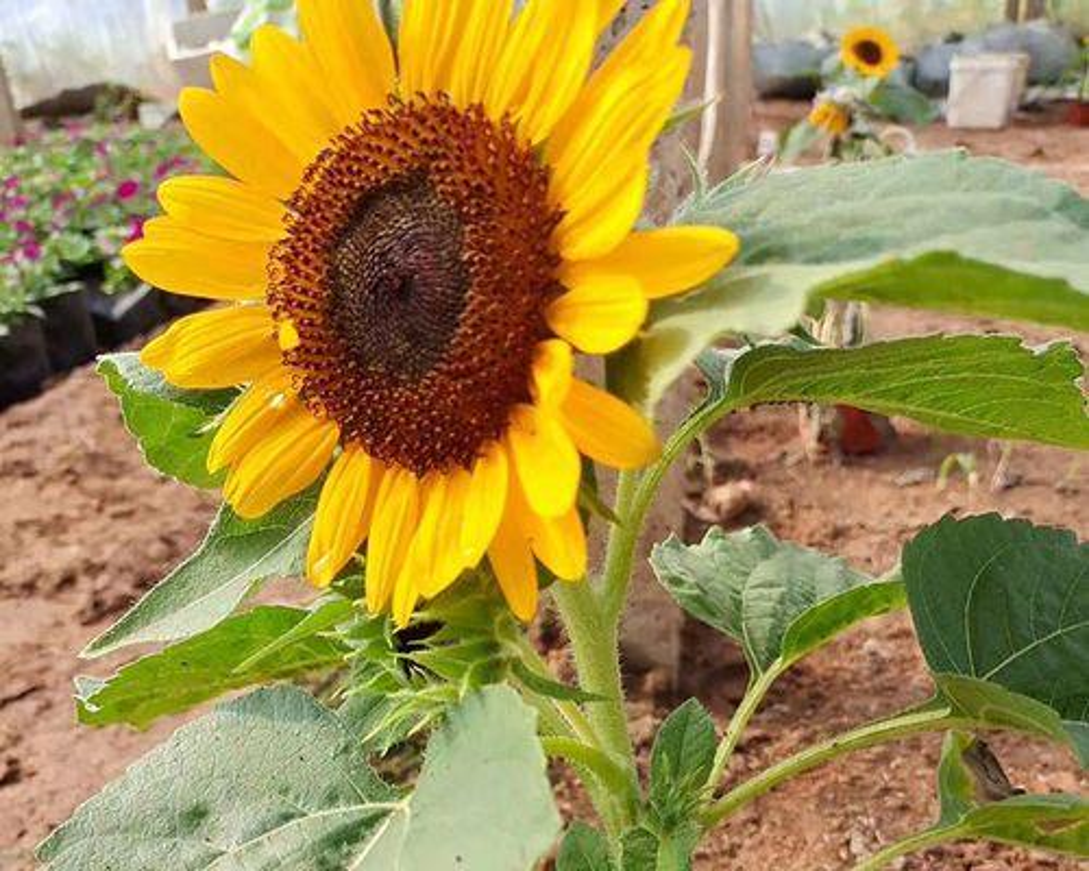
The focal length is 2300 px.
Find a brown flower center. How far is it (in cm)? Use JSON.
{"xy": [419, 281], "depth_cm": 54.4}
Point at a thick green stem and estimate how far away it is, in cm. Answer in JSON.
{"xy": [828, 754], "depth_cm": 66.2}
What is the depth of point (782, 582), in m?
0.728
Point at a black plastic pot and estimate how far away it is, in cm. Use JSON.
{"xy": [68, 329], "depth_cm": 209.9}
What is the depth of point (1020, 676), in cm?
66.2
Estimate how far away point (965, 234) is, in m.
0.516
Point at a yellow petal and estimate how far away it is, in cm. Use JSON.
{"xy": [610, 153], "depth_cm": 51.6}
